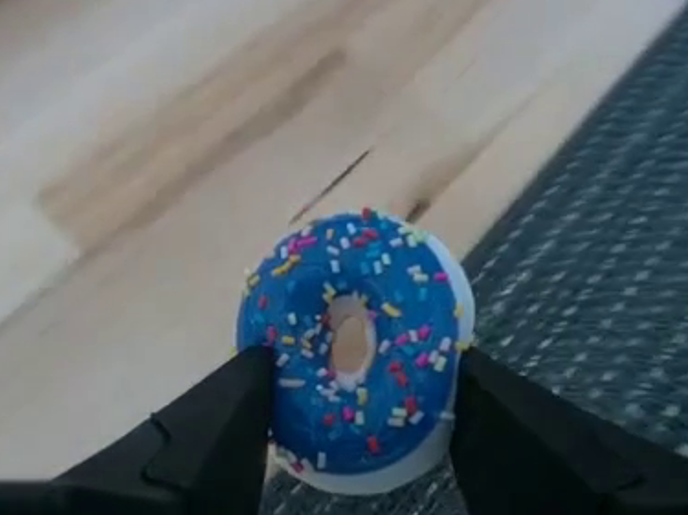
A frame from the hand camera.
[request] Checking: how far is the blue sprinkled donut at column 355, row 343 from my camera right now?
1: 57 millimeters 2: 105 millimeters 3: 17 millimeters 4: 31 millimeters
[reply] 2
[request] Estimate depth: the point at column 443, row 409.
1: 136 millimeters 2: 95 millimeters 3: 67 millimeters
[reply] 2
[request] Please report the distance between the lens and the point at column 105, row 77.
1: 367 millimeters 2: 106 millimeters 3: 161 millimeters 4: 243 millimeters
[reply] 3
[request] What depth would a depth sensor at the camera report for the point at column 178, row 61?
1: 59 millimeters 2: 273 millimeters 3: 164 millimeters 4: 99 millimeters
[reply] 3
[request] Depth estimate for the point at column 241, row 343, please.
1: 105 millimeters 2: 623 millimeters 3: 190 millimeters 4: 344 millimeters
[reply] 1
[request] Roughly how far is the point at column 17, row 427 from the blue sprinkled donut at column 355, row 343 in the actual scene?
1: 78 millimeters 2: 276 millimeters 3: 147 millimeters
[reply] 1
